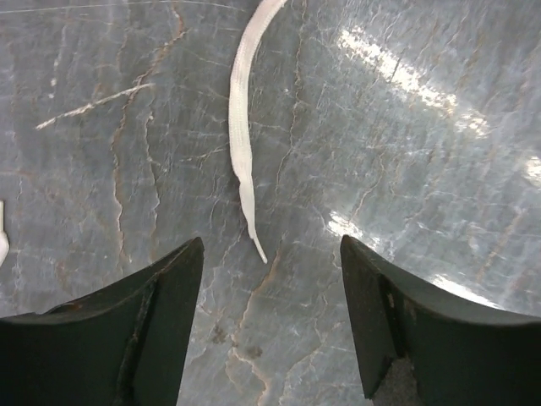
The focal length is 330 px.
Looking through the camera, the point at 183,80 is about 169 mm away.
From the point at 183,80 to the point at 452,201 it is 164 mm.
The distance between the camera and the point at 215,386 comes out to 227 mm.
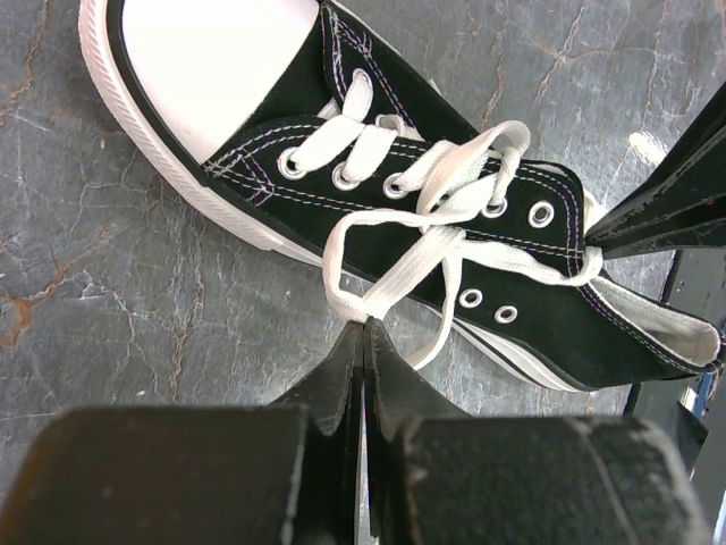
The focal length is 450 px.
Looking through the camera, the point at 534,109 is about 228 mm away.
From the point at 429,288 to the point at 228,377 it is 83 mm.
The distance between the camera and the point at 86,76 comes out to 146 mm.
